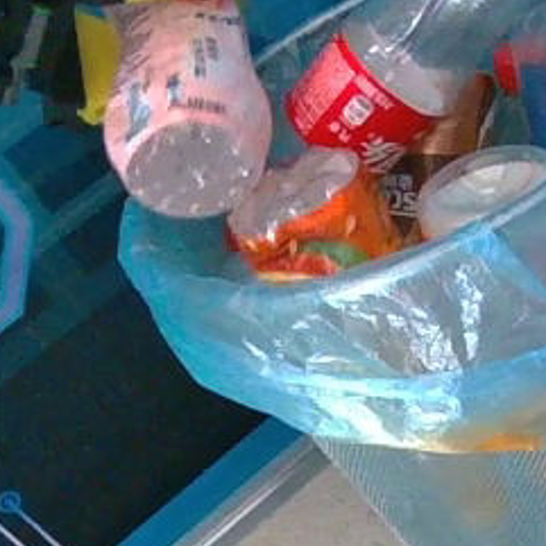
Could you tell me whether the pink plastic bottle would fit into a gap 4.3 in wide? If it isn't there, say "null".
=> yes
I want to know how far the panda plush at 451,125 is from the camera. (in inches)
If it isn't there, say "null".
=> null
